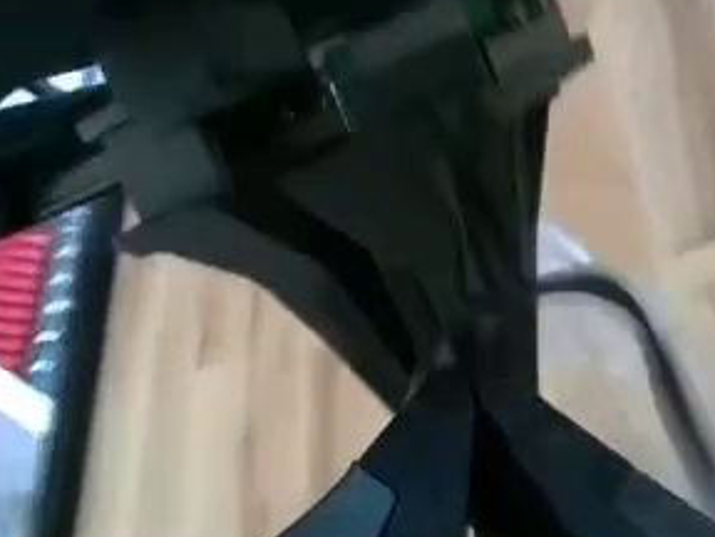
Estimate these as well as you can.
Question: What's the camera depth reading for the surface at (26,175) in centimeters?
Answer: 15.0 centimeters or so.

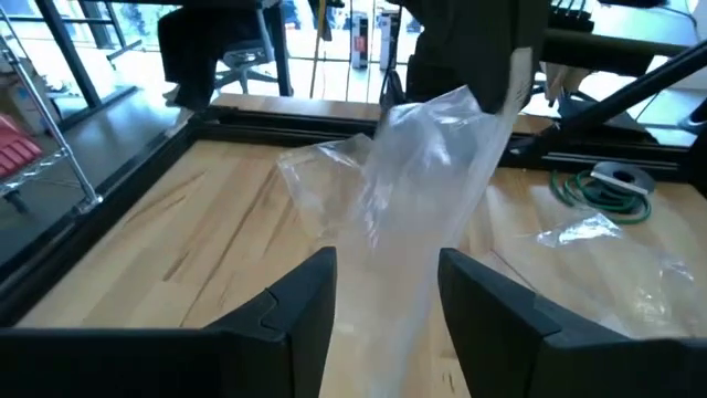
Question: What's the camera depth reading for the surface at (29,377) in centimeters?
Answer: 3.5 centimeters or so.

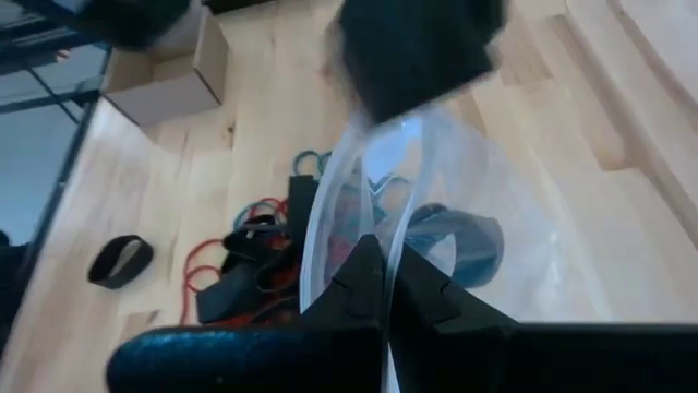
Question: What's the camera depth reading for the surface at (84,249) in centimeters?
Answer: 32.3 centimeters or so.

